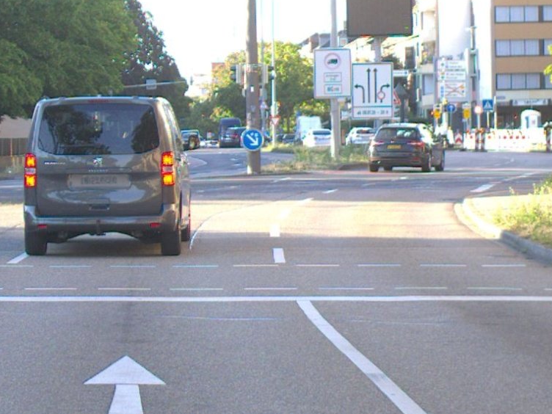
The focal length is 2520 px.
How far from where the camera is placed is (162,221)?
28760mm

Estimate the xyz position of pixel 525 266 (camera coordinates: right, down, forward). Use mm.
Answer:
(2788, 653, 28223)

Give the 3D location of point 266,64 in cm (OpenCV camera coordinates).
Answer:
(-28, -403, 7179)

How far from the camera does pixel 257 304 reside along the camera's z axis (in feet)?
71.7

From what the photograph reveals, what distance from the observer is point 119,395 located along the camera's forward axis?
578 inches

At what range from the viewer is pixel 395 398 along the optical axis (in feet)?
47.8

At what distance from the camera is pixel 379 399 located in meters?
14.5

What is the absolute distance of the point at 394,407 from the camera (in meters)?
14.1

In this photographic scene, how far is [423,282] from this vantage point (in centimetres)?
2553

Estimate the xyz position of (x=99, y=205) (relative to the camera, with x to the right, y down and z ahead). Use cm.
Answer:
(-202, -2, 2878)

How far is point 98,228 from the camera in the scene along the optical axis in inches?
1130

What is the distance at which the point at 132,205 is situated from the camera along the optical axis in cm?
2871
